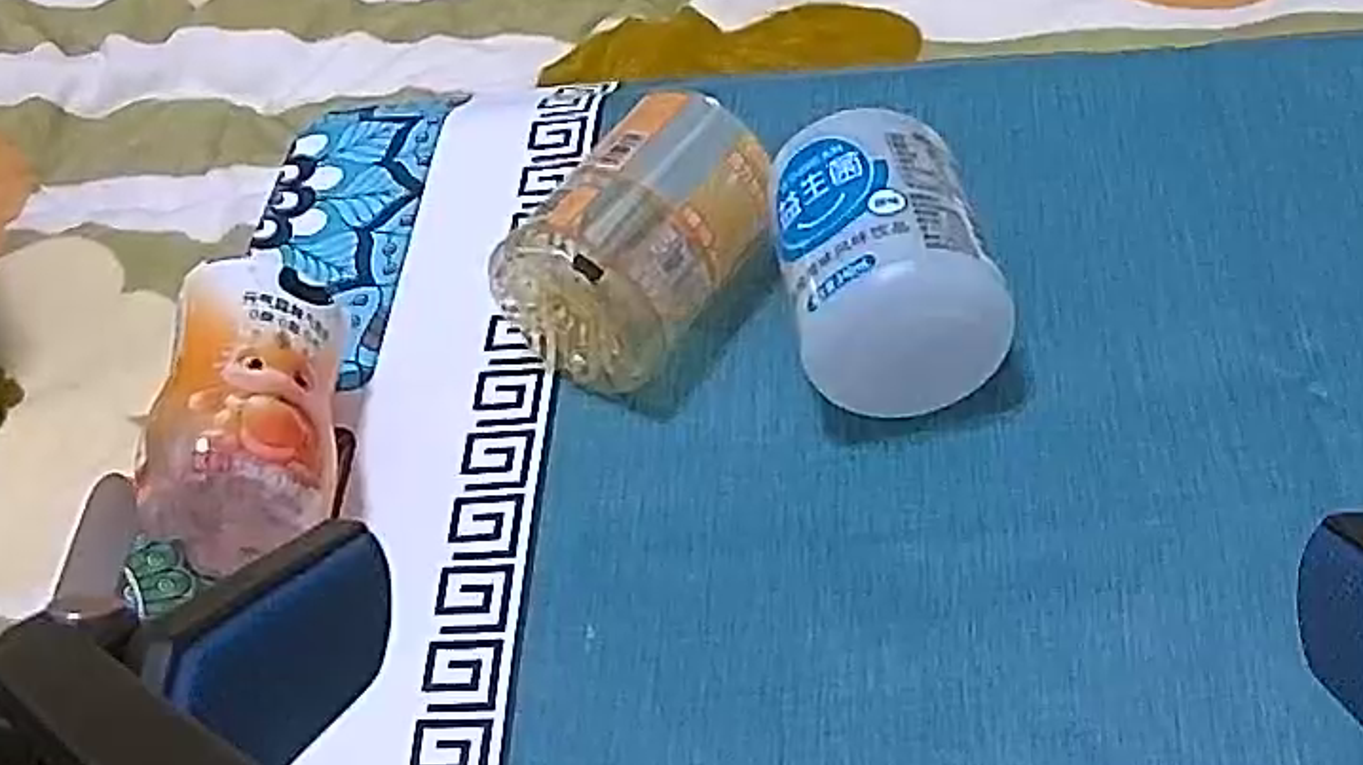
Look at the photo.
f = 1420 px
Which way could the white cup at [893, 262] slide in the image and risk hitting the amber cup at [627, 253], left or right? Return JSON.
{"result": "left"}

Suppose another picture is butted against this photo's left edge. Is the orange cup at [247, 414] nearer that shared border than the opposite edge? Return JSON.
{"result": "yes"}

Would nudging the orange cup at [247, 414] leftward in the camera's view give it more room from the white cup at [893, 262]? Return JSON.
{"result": "yes"}

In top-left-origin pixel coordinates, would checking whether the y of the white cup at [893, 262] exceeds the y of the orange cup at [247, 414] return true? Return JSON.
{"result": "no"}

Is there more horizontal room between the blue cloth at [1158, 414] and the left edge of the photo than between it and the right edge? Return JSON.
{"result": "yes"}

